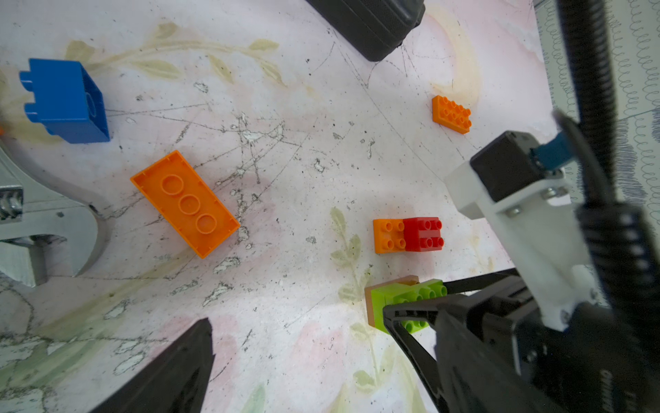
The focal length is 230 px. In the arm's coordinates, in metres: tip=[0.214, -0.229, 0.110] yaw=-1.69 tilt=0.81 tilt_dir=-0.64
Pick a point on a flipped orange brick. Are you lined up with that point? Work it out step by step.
Flipped orange brick: at (185, 203)
Spot straight below the gripper: (267, 296)
Error right in the image ≈ -0.061 m
Error up in the image ≈ 0.061 m
Image right, in the arm's axes = (cos(yaw), sin(yaw)) = (cos(-1.69), sin(-1.69)) = (-0.119, -0.993)
Image up, in the arm's axes = (-sin(yaw), cos(yaw)) = (0.993, -0.119)
Move = error right × image right + error up × image up = -0.061 × (-0.119, -0.993) + 0.061 × (0.993, -0.119) = (0.068, 0.053) m
New position = tip + move = (0.214, -0.229) + (0.068, 0.053) = (0.282, -0.176) m
Distance to move = √(0.068² + 0.053²) = 0.086 m
Lined up (within 0.02 m)? 0.086 ≥ 0.02, so no
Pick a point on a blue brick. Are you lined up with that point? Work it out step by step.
Blue brick: at (64, 99)
Spot straight below the gripper: (267, 296)
Error right in the image ≈ -0.119 m
Error up in the image ≈ 0.103 m
Image right, in the arm's axes = (cos(yaw), sin(yaw)) = (cos(-1.69), sin(-1.69)) = (-0.119, -0.993)
Image up, in the arm's axes = (-sin(yaw), cos(yaw)) = (0.993, -0.119)
Move = error right × image right + error up × image up = -0.119 × (-0.119, -0.993) + 0.103 × (0.993, -0.119) = (0.116, 0.106) m
New position = tip + move = (0.214, -0.229) + (0.116, 0.106) = (0.330, -0.123) m
Distance to move = √(0.116² + 0.106²) = 0.157 m
Lined up (within 0.02 m)? 0.157 ≥ 0.02, so no
